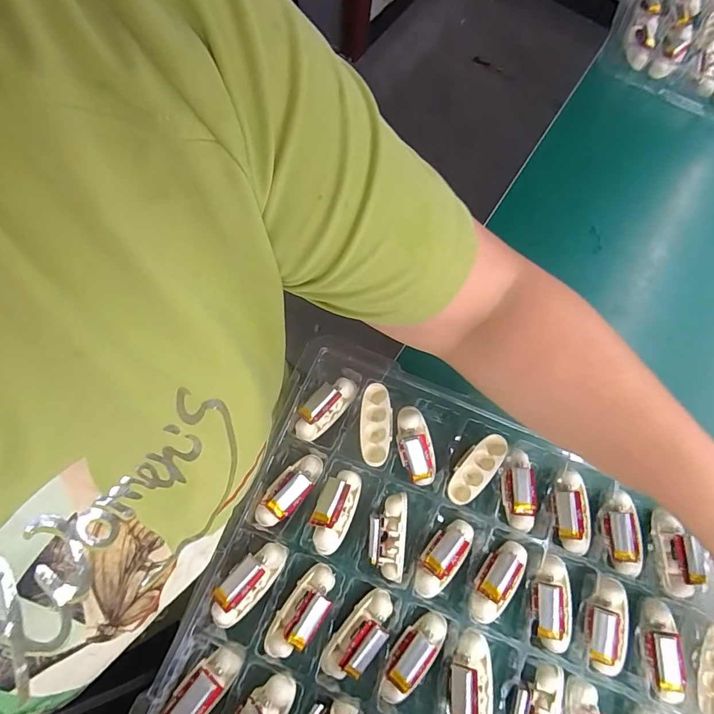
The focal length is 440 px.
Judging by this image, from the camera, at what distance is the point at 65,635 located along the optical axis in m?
0.209

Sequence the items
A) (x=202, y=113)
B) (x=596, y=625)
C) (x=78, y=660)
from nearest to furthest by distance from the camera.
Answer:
(x=202, y=113)
(x=78, y=660)
(x=596, y=625)

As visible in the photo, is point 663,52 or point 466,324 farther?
point 663,52

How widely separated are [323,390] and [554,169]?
0.467 m

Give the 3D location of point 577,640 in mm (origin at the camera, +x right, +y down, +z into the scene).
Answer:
(160, 205, 318)

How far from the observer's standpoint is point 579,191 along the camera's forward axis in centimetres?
58.3

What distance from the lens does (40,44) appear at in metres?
0.118

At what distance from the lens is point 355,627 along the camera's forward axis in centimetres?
31.1

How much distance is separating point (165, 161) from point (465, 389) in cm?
28.1

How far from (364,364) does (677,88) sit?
0.525 m

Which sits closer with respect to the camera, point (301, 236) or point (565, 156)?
point (301, 236)

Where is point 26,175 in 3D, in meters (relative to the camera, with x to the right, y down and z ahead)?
(-0.101, -0.056, 0.135)

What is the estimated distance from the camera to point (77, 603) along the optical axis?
214 millimetres

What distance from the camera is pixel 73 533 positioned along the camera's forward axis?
21.6 centimetres

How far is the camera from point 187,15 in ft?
0.434

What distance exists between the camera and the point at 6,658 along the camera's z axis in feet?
0.624

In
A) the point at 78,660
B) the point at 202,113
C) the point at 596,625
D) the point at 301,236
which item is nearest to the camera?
the point at 202,113

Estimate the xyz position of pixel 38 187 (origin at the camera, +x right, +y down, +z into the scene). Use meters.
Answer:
(-0.100, -0.053, 0.137)

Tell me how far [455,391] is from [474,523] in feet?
0.345

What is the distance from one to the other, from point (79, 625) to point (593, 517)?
353 millimetres

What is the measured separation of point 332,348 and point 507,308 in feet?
0.497

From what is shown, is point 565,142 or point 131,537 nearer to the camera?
point 131,537

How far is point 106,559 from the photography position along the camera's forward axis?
0.228 metres
